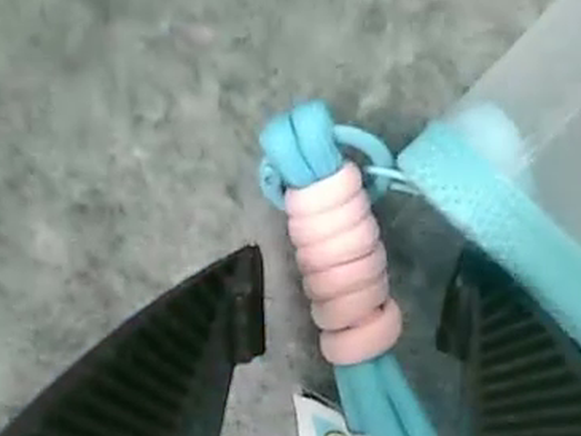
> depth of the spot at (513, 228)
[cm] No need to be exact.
The spot at (513, 228) sits about 11 centimeters away.
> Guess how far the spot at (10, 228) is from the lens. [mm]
About 136 millimeters from the camera.
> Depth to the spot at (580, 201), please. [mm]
Maybe 137 millimeters.
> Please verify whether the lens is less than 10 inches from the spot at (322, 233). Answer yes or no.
yes
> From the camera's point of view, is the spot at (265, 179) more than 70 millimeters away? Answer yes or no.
yes
